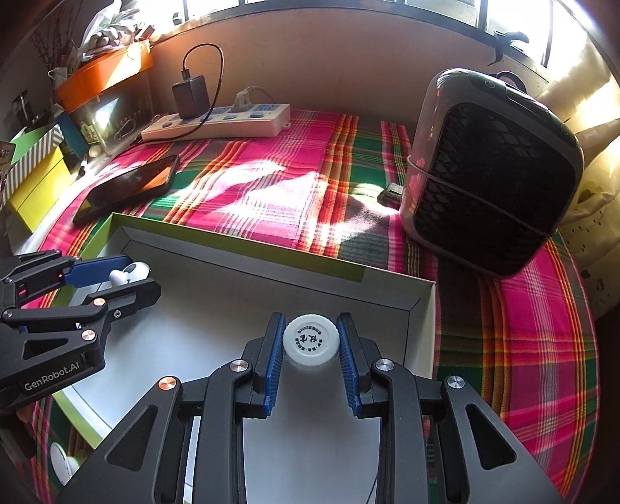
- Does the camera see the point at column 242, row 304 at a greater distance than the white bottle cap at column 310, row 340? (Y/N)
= Y.
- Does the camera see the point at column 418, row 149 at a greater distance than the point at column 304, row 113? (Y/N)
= N.
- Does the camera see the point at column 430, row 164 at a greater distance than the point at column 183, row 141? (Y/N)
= N.
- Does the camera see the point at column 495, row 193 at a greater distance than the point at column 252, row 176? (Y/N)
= N.
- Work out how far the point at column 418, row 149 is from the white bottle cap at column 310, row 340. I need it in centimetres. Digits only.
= 12.6
